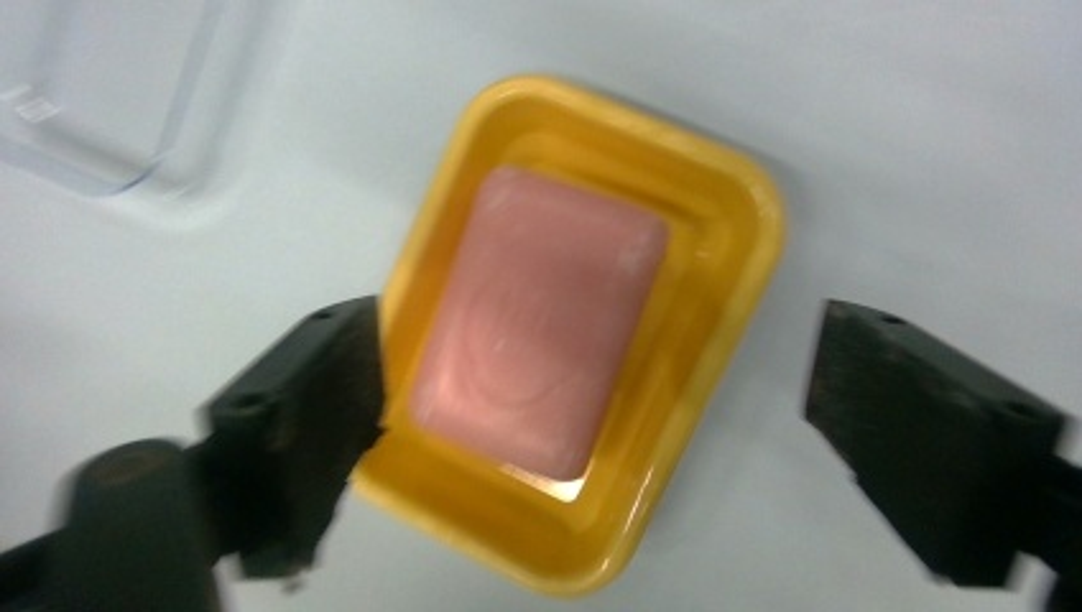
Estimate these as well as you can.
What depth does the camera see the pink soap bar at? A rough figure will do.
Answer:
143 millimeters.
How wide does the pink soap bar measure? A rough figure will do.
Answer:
50 millimeters.
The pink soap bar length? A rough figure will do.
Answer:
74 millimeters.
